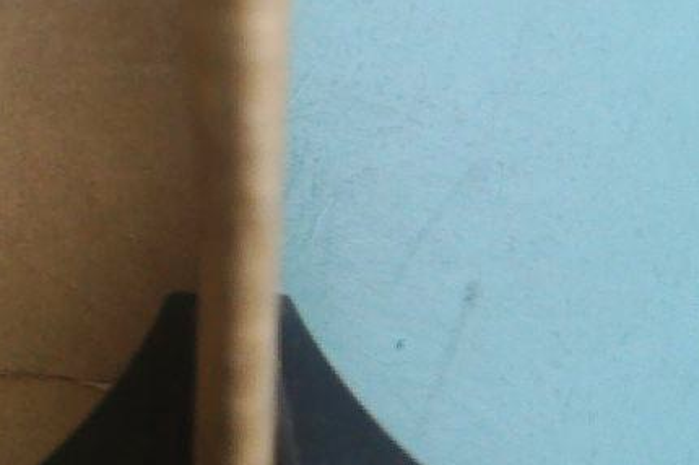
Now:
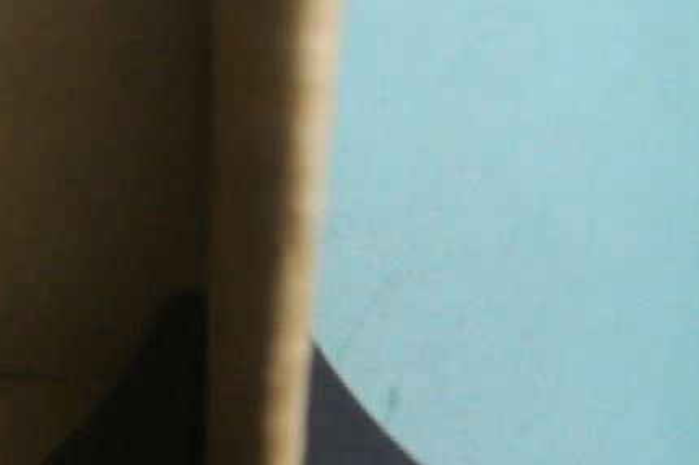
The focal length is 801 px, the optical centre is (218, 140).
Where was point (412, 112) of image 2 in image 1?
out of view
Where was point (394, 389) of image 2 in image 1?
[472, 285]
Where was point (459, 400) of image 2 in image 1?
[550, 300]
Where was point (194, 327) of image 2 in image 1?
on the gripper
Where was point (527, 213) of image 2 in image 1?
[654, 97]
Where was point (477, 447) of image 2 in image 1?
[568, 350]
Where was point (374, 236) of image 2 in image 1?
[460, 123]
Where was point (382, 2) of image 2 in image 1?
out of view
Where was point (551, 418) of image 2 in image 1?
[665, 325]
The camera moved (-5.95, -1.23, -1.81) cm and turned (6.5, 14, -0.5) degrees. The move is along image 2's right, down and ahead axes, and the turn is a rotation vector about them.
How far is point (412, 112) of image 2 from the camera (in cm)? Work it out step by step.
In image 1: out of view, so can't triangulate
Estimated depth ≈ 42.2 cm
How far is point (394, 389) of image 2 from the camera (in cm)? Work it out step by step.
In image 1: (472, 285)
Lens distortion: small
With the camera's turn undone = (472, 285) rotated by (-6.5, -14, 0.5) degrees = (270, 374)
Shift in x = 270 - 394 = -124 px
Pixels from centre = 270 - 218 = 52 px
Depth = (focal length · move right - pixels from centre · move ahead) / shift = (801 · (-5.95) - 52 · (-1.81)) / (-124) = (-4765.95 - (-94.12)) / (-124) = -4671.83 / (-124) = 37.7 cm
